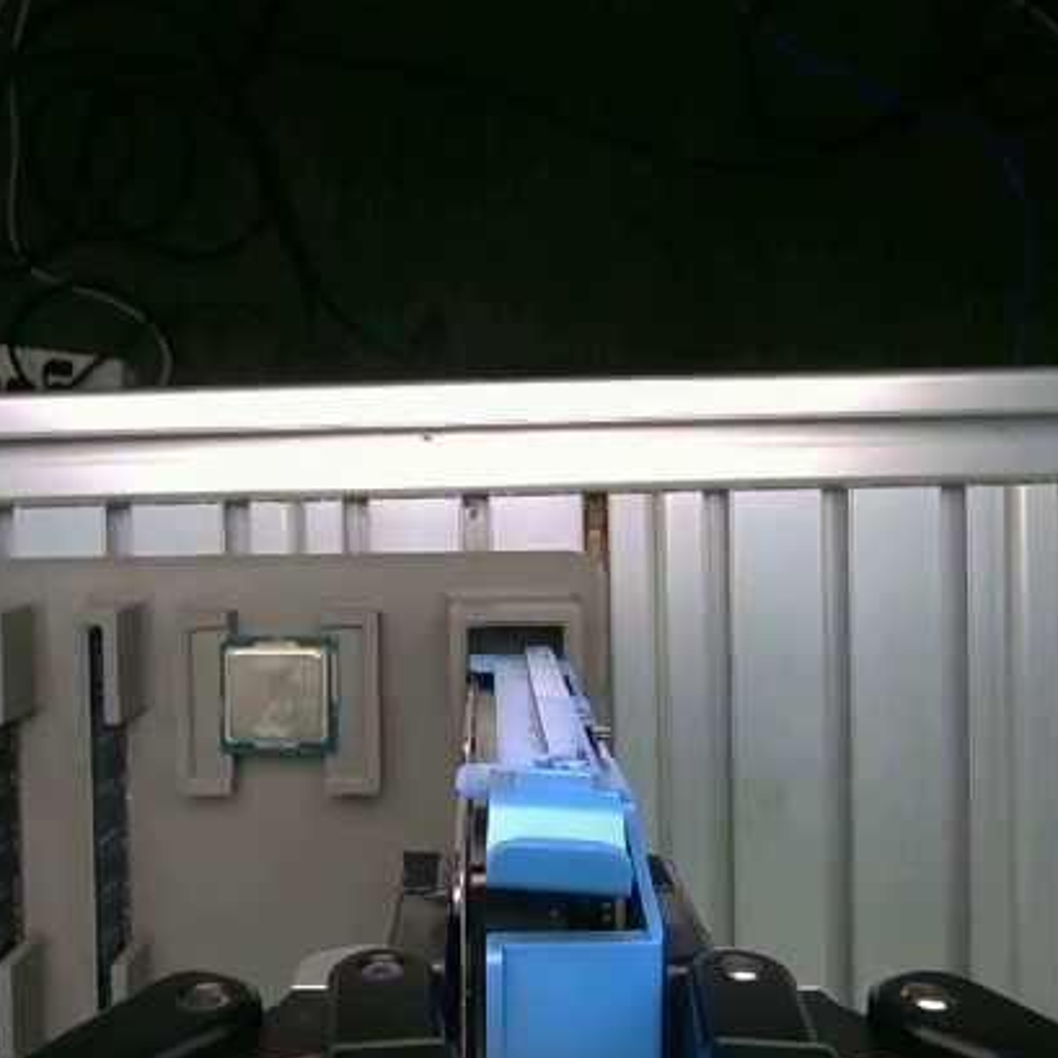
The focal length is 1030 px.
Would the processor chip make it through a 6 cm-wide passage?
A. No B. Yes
B
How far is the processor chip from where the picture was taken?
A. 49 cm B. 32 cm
B
